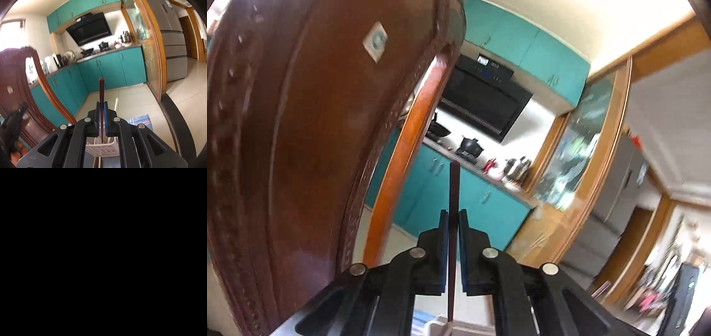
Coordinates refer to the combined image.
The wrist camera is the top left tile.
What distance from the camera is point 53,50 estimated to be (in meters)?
1.496

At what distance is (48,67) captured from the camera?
0.982 metres

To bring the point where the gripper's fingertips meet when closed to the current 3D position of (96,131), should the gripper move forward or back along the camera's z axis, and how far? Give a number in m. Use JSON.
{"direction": "back", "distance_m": 0.062}

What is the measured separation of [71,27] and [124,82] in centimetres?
169.0

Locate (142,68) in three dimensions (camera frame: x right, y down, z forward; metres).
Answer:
(0.750, -0.290, 1.359)

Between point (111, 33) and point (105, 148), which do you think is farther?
point (111, 33)

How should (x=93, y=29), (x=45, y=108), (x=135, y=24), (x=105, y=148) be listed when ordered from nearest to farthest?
(x=105, y=148) < (x=45, y=108) < (x=135, y=24) < (x=93, y=29)

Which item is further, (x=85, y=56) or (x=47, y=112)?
(x=85, y=56)

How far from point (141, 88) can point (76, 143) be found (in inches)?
61.73

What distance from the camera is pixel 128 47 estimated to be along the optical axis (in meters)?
1.246

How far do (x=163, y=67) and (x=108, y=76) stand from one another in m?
1.028

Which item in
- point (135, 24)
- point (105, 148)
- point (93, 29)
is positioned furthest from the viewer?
point (93, 29)

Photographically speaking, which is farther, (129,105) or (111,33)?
(111,33)

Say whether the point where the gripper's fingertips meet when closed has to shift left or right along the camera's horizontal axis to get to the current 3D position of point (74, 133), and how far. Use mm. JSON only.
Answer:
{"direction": "left", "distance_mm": 26}

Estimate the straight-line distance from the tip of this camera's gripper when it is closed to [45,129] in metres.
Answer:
0.319

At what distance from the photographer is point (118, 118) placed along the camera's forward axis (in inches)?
3.10

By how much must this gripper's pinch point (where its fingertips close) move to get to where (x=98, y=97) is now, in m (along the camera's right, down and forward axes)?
(-0.082, 0.239, 1.456)

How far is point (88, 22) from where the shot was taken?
1.317 m

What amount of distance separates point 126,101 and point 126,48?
2.992 ft

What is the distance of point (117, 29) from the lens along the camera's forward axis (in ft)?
5.111

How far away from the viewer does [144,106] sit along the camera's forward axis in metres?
0.991

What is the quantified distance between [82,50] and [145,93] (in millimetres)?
1749

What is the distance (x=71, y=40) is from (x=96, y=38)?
0.708 m

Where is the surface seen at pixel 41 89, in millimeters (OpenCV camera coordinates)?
(-690, 61, 710)

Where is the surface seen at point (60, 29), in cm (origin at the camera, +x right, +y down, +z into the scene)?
(-104.7, -137.9, 144.3)

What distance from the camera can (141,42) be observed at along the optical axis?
116.3 cm

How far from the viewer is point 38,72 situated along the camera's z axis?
29.4cm
